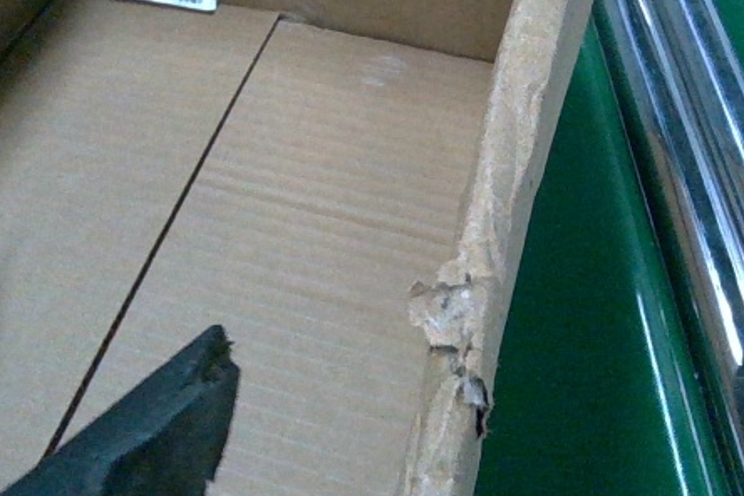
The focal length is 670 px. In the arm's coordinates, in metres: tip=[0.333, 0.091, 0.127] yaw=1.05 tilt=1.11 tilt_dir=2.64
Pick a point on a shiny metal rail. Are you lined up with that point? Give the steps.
Shiny metal rail: pixel (696, 168)
Going straight down, the gripper lands at: (481, 351)
Error right in the picture ≈ 0.117 m
Error up in the picture ≈ 0.160 m
Picture right, in the arm's axes = (cos(yaw), sin(yaw)) = (cos(1.05), sin(1.05)) = (0.498, 0.867)
Picture up, in the arm's axes = (-sin(yaw), cos(yaw)) = (-0.867, 0.498)
Move = error right × picture right + error up × picture up = 0.117 × (0.498, 0.867) + 0.160 × (-0.867, 0.498) = (-0.080, 0.181) m
New position = tip + move = (0.333, 0.091) + (-0.080, 0.181) = (0.253, 0.272) m
Length of the move = √((-0.080)² + 0.181²) = 0.198 m
Lined up (within 0.02 m)? 0.198 ≥ 0.02, so no
